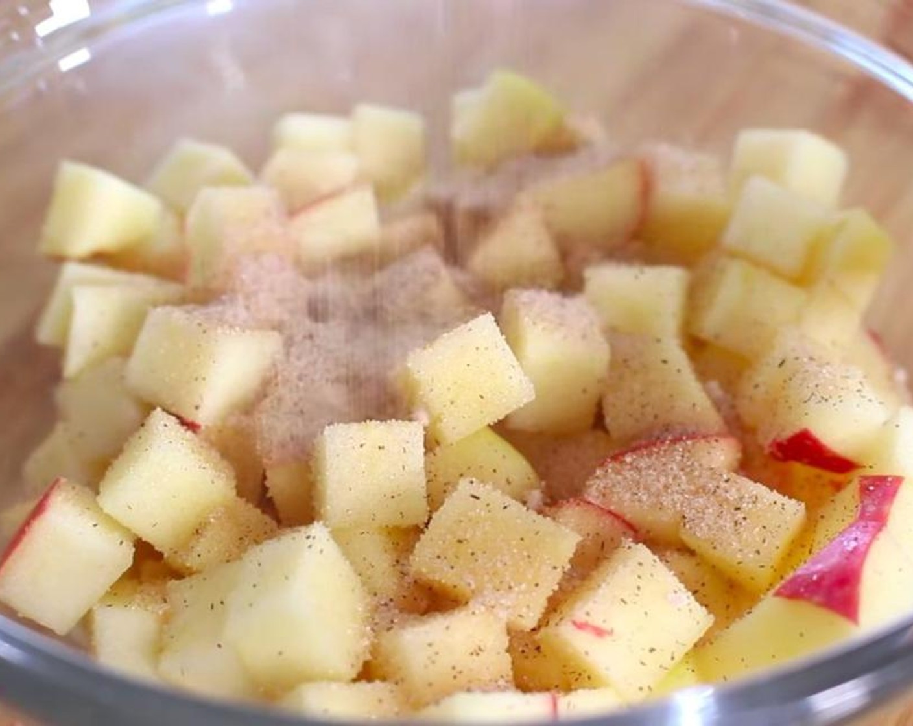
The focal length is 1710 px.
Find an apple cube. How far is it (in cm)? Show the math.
Position in the image: (628, 623)
Endpoints: (556, 658), (687, 592)
Size in pixels = √((687 - 556)² + (658 - 592)²) = 147 px
Actual size ≈ 1.6 cm
Depth = focal length × actual size / size in pixels = 1710 × 1.6 / 147 = 18.6 cm
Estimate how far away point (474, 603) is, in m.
0.188
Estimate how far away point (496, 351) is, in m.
0.210
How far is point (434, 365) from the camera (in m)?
0.210
